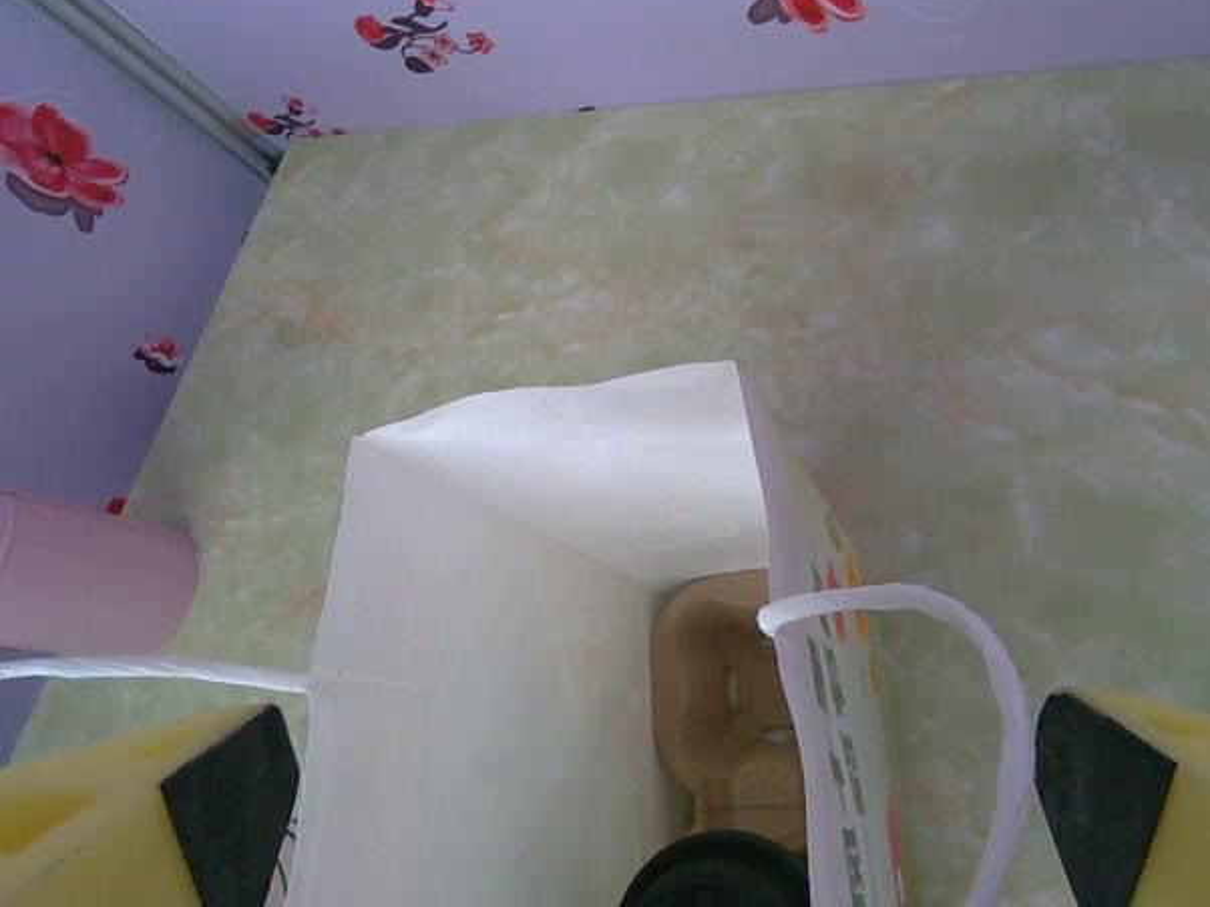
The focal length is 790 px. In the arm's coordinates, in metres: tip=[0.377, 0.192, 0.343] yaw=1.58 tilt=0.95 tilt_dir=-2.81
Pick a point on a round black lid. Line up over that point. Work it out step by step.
Round black lid: pixel (714, 875)
Spot straight below the gripper: (946, 779)
Gap right in the image ≈ -0.068 m
Gap up in the image ≈ -0.030 m
Image right, in the arm's axes = (cos(yaw), sin(yaw)) = (cos(1.58), sin(1.58)) = (-0.009, 1.000)
Image up, in the arm's axes = (-sin(yaw), cos(yaw)) = (-1.000, -0.009)
Move = gap right × image right + gap up × image up = -0.068 × (-0.009, 1.000) + (-0.030) × (-1.000, -0.009) = (0.031, -0.068) m
Goal = tip + move = (0.377, 0.192) + (0.031, -0.068) = (0.408, 0.124) m
Distance to move = √(0.031² + (-0.068)²) = 0.075 m
Already lined up (within 0.02 m)? 0.075 ≥ 0.02, so no
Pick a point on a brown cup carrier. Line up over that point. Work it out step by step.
Brown cup carrier: pixel (748, 696)
Spot straight below the gripper: (946, 779)
Gap right in the image ≈ -0.091 m
Gap up in the image ≈ 0.043 m
Image right, in the arm's axes = (cos(yaw), sin(yaw)) = (cos(1.58), sin(1.58)) = (-0.009, 1.000)
Image up, in the arm's axes = (-sin(yaw), cos(yaw)) = (-1.000, -0.009)
Move = gap right × image right + gap up × image up = -0.091 × (-0.009, 1.000) + 0.043 × (-1.000, -0.009) = (-0.042, -0.091) m
Goal = tip + move = (0.377, 0.192) + (-0.042, -0.091) = (0.335, 0.101) m
Distance to move = √((-0.042)² + (-0.091)²) = 0.100 m
Already lined up (within 0.02 m)? 0.100 ≥ 0.02, so no
